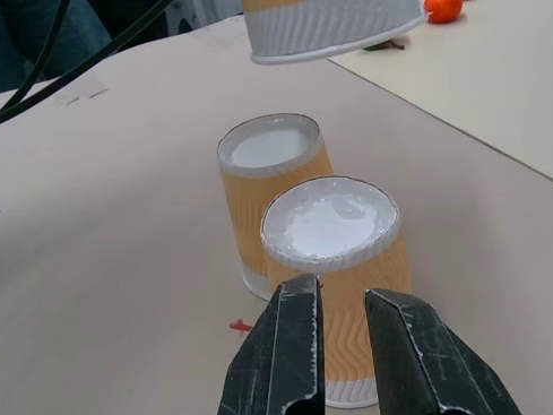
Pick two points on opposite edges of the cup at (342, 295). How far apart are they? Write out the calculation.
True size ≈ 10.3 cm
Edge pixels: (321, 178), (362, 406)
Apparent size = √((362 − 321)² + (406 − 178)²) = 232 px
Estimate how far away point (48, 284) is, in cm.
31.5
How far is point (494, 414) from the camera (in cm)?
6.3
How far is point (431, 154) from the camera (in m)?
0.36
